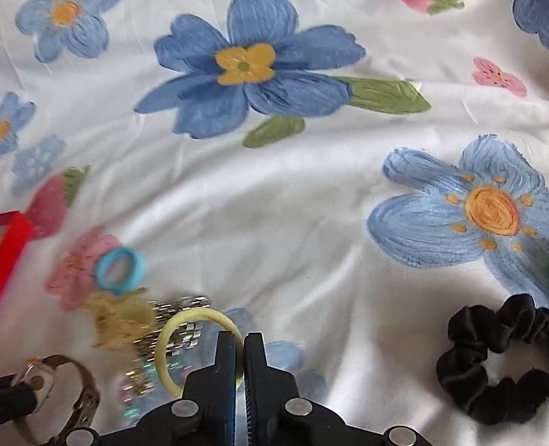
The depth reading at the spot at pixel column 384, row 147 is 244 millimetres.
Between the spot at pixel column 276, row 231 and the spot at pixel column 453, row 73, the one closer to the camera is the spot at pixel column 276, row 231.
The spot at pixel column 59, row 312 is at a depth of 199 millimetres.
